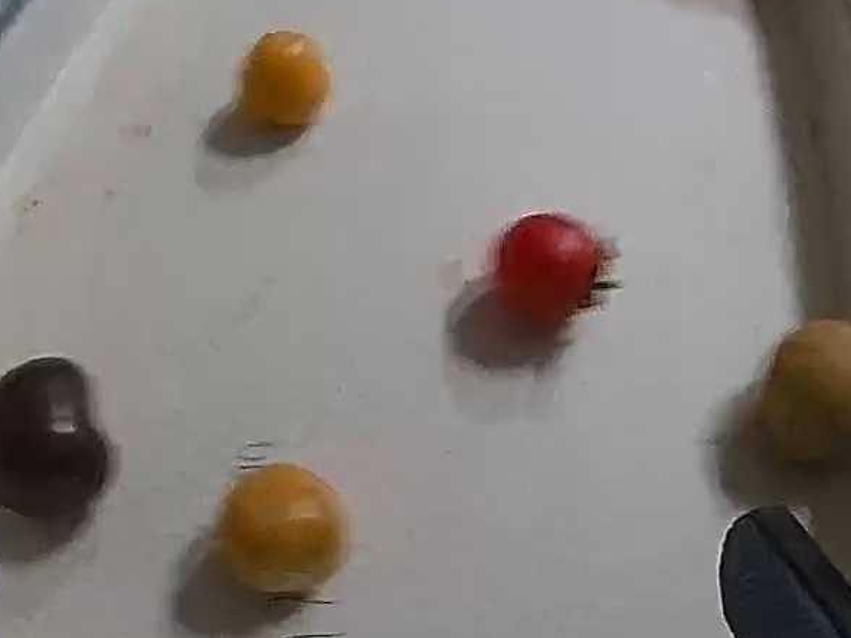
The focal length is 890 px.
After a horizontal mirror of the image, is the red cherry tomato located at (550, 264) found to the left or right of the round orange-yellow fruit located at (278, 530)?
Answer:
Left
Seen by the camera, which item is not farther left, the round orange-yellow fruit located at (278, 530) or the red cherry tomato located at (550, 264)?
Answer:
The red cherry tomato
